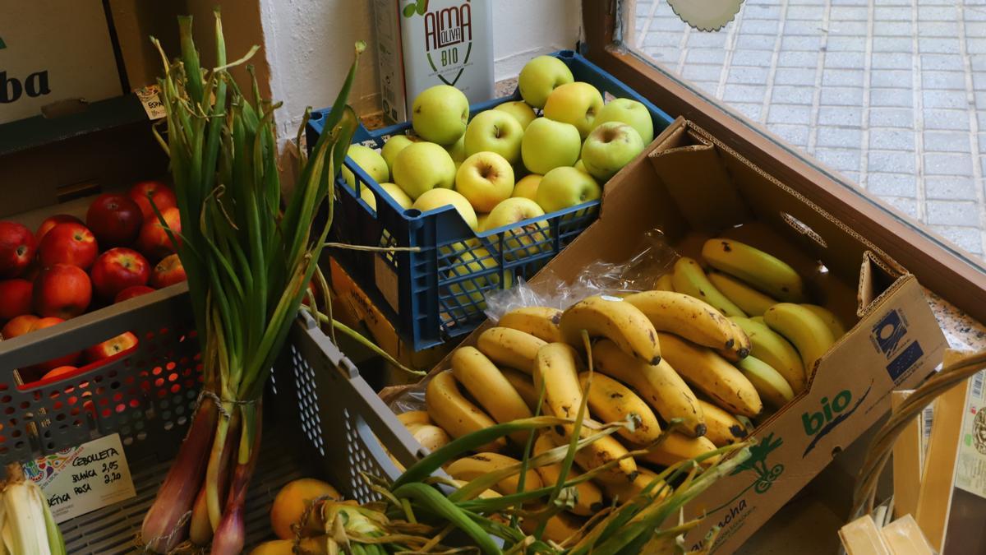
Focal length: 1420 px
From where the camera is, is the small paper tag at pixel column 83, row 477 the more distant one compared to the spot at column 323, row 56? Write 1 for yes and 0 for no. 0
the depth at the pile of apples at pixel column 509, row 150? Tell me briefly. Roughly 1.62 metres from the viewpoint.
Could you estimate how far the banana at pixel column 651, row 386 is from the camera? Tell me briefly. Roughly 1.29 metres.
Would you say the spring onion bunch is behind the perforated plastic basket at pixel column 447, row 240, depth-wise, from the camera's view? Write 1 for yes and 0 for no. 0
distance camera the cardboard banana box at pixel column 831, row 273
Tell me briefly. Roughly 1.44 metres.
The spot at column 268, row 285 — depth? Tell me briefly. Roughly 1.28 metres from the viewpoint.
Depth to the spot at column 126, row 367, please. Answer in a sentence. The camera is 1.35 metres from the spot at column 126, row 367.
